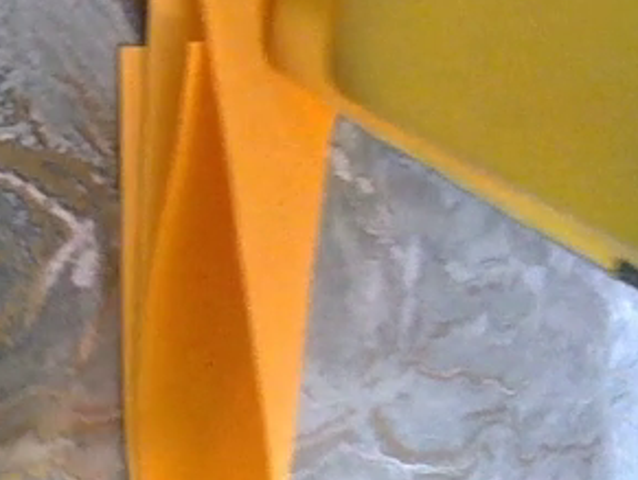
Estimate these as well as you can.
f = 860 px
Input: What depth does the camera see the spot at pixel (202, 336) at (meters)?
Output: I'd estimate 0.109 meters.
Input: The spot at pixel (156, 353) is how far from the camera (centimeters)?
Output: Roughly 10.6 centimeters.
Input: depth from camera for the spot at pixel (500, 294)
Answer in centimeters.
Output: 19.5 centimeters from the camera.
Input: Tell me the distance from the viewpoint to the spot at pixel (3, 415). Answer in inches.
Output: It's about 3.6 inches away.
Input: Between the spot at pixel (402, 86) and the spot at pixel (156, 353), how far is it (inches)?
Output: Close to 1.8 inches.
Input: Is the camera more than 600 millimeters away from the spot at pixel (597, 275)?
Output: No.
